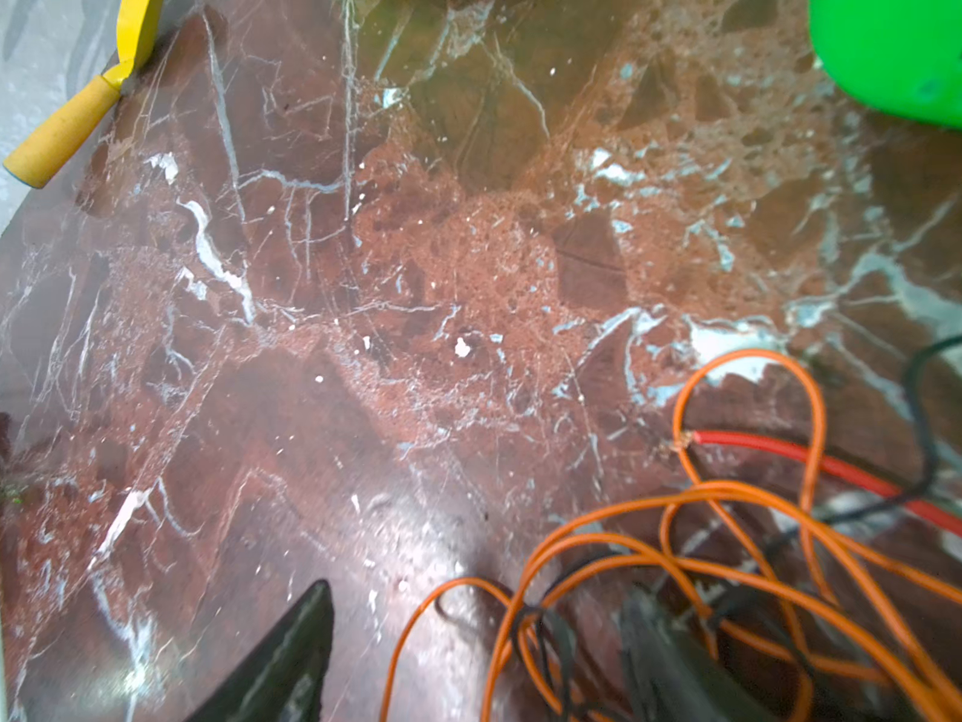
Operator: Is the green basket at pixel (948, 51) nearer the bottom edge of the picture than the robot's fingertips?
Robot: no
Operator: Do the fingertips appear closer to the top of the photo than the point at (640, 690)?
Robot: yes
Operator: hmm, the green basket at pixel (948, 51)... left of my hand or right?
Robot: right
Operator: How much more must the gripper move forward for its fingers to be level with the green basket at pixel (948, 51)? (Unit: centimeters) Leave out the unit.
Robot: 2.8
